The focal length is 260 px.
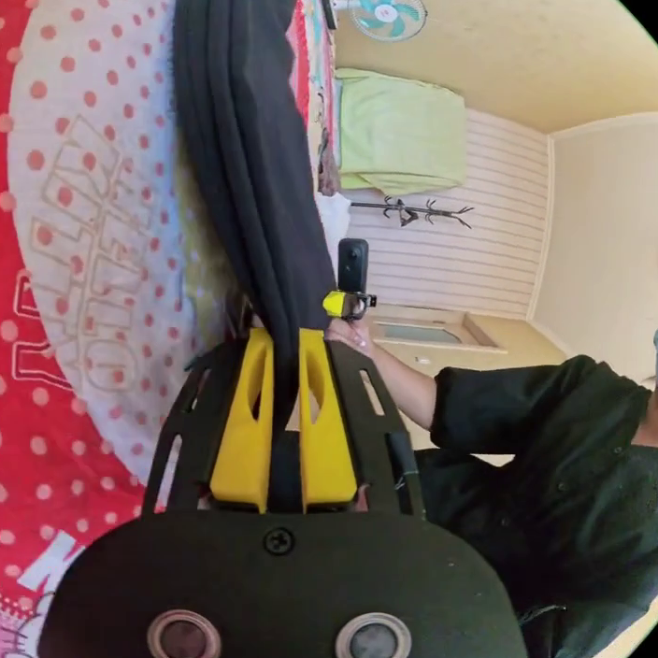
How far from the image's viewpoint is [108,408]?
0.103 m

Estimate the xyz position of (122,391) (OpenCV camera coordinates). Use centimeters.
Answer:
(-11.4, 3.5, 11.5)

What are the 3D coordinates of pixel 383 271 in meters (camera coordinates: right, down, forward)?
(0.666, -0.686, 3.117)

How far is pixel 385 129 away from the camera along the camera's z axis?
76.09 inches

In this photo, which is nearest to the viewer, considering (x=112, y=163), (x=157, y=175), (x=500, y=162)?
(x=112, y=163)

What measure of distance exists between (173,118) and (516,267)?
379.1cm

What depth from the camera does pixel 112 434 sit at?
104 millimetres

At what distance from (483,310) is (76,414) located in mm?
3835

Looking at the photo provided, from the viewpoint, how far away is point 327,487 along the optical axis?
63 millimetres

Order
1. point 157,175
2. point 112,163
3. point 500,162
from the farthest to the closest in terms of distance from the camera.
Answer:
point 500,162
point 157,175
point 112,163

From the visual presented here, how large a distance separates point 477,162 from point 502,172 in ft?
1.157

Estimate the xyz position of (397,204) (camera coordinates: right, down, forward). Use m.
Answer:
(0.742, -1.287, 2.552)

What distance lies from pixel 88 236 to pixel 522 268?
3.906m

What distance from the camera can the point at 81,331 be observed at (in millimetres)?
87

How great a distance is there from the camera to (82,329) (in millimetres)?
87

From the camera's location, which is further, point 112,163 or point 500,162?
point 500,162

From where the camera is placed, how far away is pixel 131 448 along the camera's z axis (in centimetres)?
11.8

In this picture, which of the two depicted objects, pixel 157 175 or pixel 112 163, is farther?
pixel 157 175

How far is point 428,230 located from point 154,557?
3.249m

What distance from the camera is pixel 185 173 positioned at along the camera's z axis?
150 millimetres

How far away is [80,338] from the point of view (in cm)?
8.6

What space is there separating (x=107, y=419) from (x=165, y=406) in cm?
5.6

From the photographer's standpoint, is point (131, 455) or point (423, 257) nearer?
point (131, 455)
